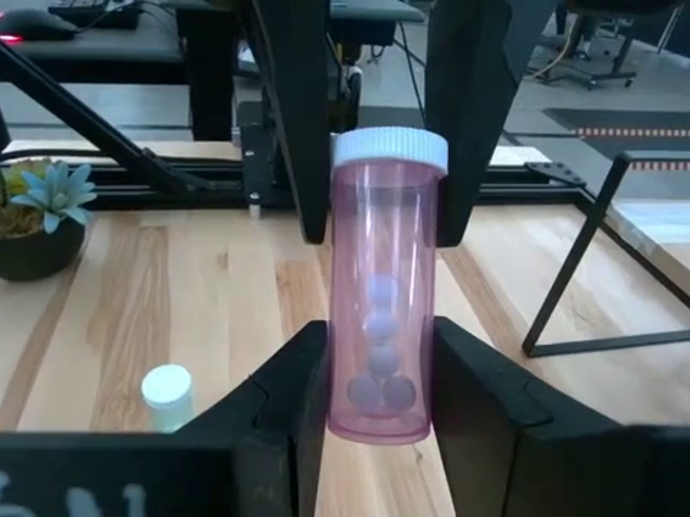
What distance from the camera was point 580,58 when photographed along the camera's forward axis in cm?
433.3

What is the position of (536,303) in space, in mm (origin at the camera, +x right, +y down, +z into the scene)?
(182, 43, 447)

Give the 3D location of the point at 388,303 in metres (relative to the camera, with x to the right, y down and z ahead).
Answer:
(0.009, 0.009, 0.093)

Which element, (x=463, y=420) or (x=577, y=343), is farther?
(x=577, y=343)

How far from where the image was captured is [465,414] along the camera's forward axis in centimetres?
7.9

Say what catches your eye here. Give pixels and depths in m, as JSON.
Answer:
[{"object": "pink bottle", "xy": [383, 287], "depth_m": 0.093}]

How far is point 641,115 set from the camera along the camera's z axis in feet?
11.788

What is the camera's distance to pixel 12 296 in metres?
0.374

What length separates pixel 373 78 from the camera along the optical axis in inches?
147.14

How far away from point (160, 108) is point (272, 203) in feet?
8.230

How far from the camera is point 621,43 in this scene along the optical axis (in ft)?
14.319

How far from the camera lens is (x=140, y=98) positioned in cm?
275.4

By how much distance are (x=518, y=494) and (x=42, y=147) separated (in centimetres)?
66.4

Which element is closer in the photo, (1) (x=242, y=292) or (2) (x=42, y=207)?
(2) (x=42, y=207)

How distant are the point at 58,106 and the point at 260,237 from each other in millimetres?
225

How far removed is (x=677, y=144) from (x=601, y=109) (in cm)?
61.4

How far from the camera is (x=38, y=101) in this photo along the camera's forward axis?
0.415m

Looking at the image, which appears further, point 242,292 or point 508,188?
point 508,188
